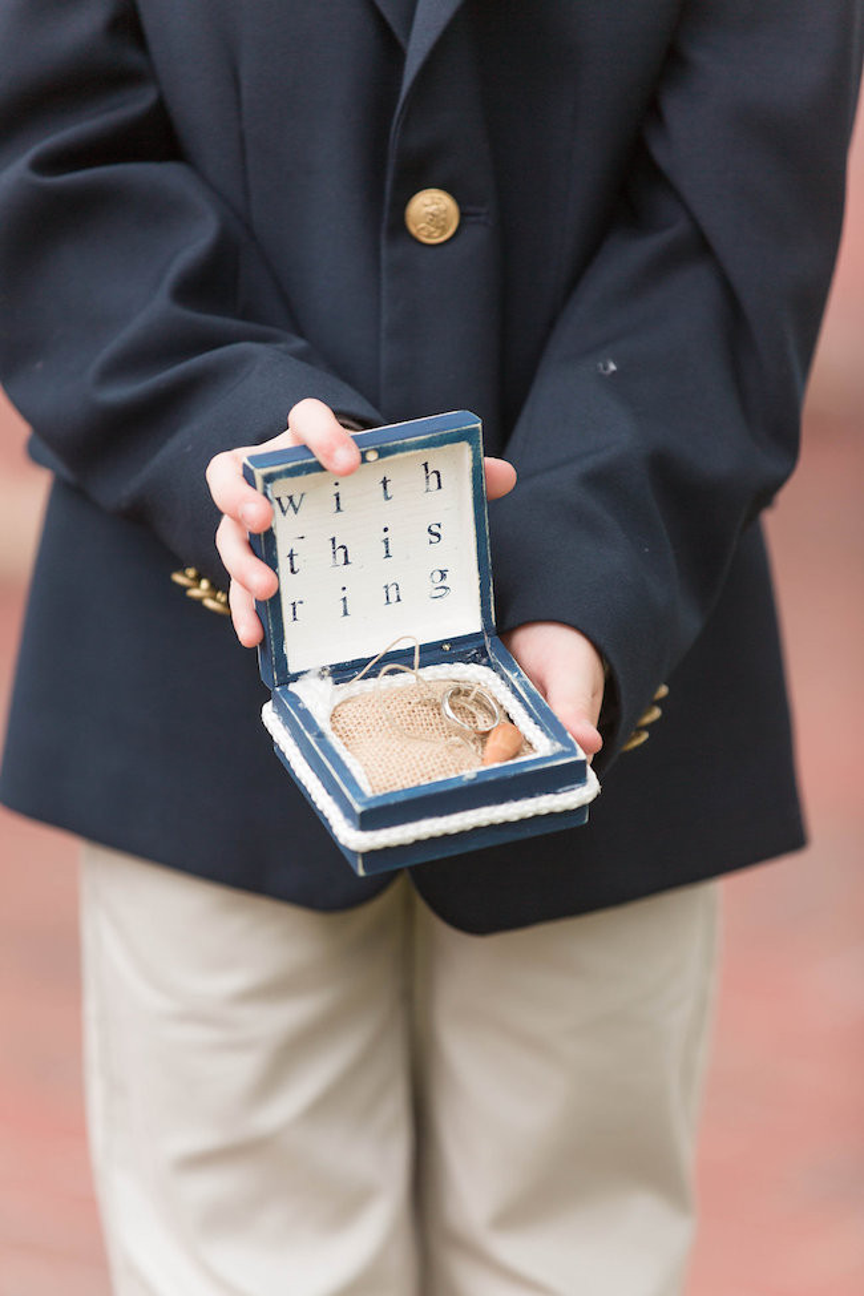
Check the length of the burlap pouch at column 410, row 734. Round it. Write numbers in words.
three inches
